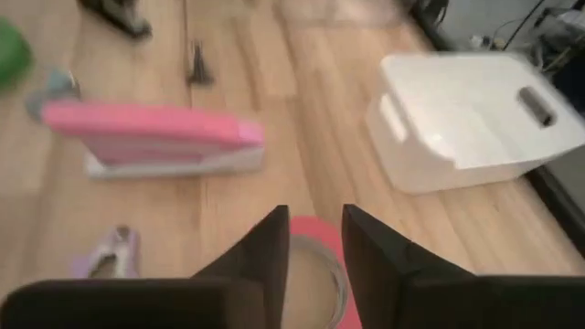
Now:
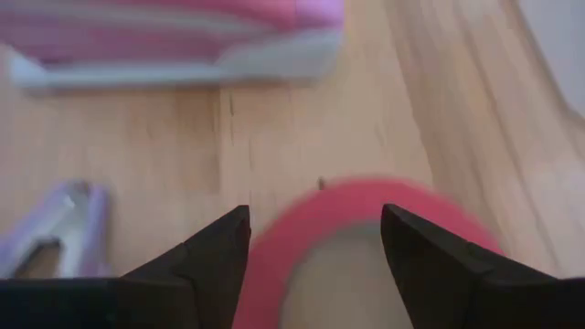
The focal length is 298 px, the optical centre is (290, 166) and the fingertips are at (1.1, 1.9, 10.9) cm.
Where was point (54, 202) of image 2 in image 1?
[109, 236]
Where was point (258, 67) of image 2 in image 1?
[221, 165]
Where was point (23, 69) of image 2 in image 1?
[93, 165]
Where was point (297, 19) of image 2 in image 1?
[240, 142]
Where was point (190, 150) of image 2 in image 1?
[183, 209]
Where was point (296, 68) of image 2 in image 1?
[242, 166]
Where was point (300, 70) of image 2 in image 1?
[244, 167]
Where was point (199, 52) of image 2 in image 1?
[191, 159]
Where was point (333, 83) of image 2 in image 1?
[262, 173]
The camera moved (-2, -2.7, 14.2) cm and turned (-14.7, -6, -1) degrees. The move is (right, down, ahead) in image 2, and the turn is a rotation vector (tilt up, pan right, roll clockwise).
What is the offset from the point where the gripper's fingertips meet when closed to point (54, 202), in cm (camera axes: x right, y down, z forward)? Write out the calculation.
Match in image 1: (109, 236)
Lens distortion: small
Without the rotation = (109, 236) rotated by (14.7, 6, 1) degrees = (153, 154)
Shift in x = 153 - 54 = 99 px
Pixels from centre = 153 - 290 = -137 px
Depth = (focal length * move right - pixels from centre * move ahead) / shift = (298 * (-2) - (-137) * 14.2) / 99 = (-596 - (-1945.4)) / 99 = 1349.4 / 99 = 13.6 cm
Right of the camera = (x - centre x) * depth / focal length = (54 - 290) * 13.6 / 298 = -10.8 cm
Down from the camera = (y - centre y) * depth / focal length = (202 - 166) * 13.6 / 298 = 1.6 cm
From the fingertips = (right, down, depth) - fingertips = (-10.8, 1.6, 13.6) - (1.1, 1.9, 10.9) = (-11.9, -0.3, 2.7) cm
Between the fingers? no
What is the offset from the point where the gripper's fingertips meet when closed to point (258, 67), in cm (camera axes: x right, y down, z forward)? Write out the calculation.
Match in image 1: (221, 165)
Lens distortion: small, but the shift is too small to rely on once the turn is undone
Depth by eye: about 16.2 cm
Right of the camera = (x - centre x) * depth / focal length = (258 - 290) * 16.2 / 298 = -1.7 cm
Down from the camera = (y - centre y) * depth / focal length = (67 - 166) * 16.2 / 298 = -5.4 cm
From the fingertips = (right, down, depth) - fingertips = (-1.7, -5.4, 16.2) - (1.1, 1.9, 10.9) = (-2.8, -7.3, 5.3) cm
Between the fingers? no
